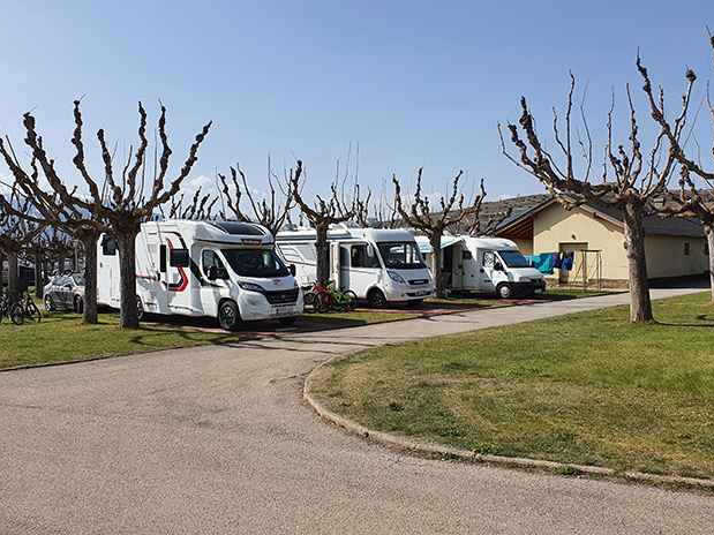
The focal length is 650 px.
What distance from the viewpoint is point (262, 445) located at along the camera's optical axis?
589 cm

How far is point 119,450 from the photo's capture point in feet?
18.9

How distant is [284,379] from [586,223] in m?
25.3

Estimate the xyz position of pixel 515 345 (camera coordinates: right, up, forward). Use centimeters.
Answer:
(276, -136, 1128)

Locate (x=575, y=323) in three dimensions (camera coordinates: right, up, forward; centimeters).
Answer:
(509, -131, 1505)

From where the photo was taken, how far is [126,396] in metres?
8.11

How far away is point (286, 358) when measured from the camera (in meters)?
11.0

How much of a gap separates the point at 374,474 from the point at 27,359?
27.0 feet

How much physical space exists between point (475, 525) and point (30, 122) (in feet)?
45.8

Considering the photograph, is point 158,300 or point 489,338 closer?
point 489,338

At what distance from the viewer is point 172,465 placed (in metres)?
5.32

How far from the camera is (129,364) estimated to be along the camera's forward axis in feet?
34.6

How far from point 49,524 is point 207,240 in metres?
11.8

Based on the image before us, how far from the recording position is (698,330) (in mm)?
12777

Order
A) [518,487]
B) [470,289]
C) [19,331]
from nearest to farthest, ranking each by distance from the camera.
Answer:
[518,487] < [19,331] < [470,289]

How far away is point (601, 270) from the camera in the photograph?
30170mm

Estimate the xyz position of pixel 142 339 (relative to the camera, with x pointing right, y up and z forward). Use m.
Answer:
(-4.47, -1.50, 13.51)

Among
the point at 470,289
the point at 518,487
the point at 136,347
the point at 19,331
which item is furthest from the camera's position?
the point at 470,289

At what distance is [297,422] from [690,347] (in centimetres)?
662

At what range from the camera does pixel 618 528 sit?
3.95m

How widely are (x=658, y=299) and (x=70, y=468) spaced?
70.4ft

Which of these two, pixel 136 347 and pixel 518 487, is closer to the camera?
pixel 518 487

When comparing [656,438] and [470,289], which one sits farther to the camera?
[470,289]
